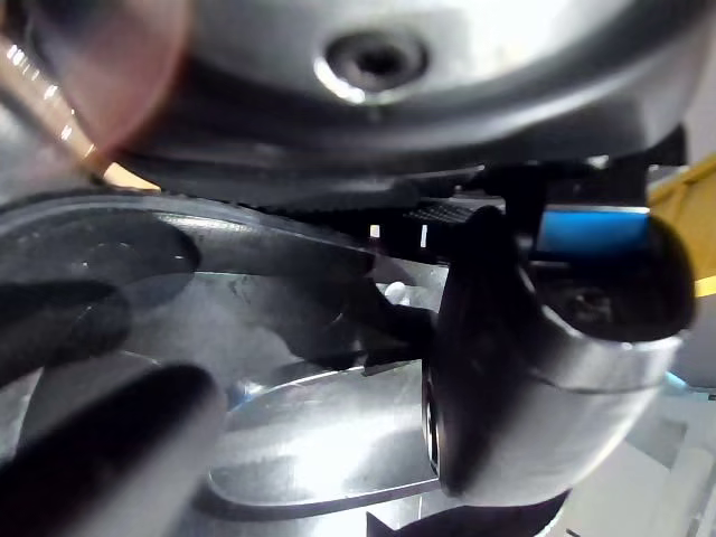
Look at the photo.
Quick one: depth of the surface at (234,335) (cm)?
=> About 9.5 centimeters.
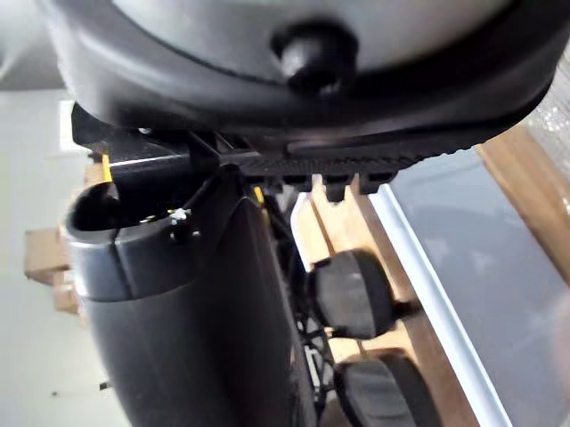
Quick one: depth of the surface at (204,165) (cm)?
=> About 6.4 centimeters.
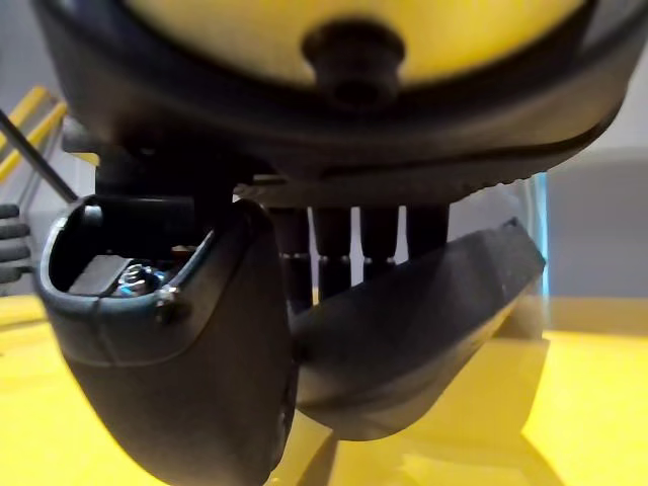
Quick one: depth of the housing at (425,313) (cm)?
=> About 8.7 centimeters.
